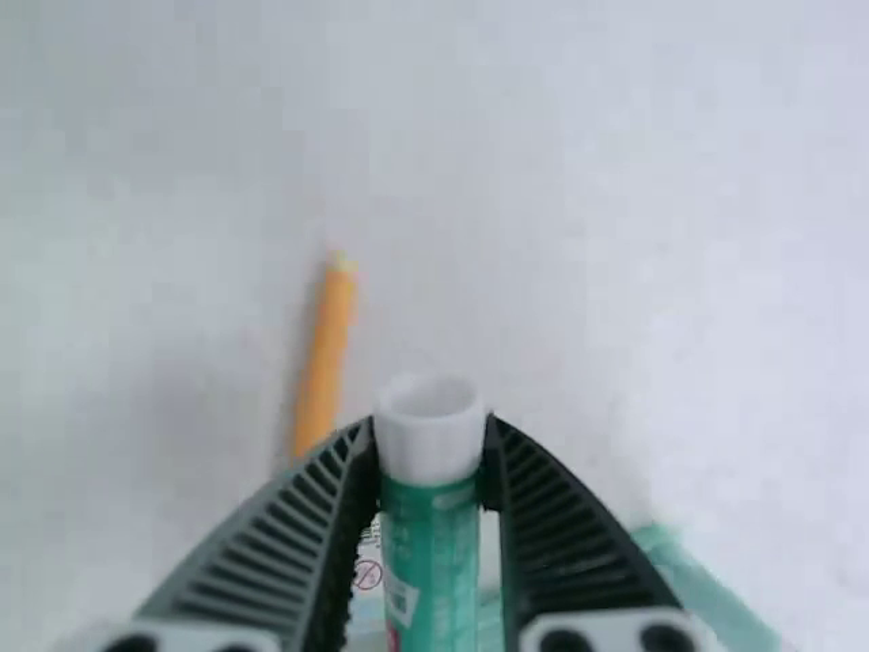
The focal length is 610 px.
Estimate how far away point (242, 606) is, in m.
0.086
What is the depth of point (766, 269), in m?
0.200
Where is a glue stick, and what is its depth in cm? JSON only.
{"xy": [429, 523], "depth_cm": 11.9}
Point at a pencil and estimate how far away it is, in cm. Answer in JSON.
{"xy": [323, 355], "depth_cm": 18.9}
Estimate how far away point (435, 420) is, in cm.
11.2
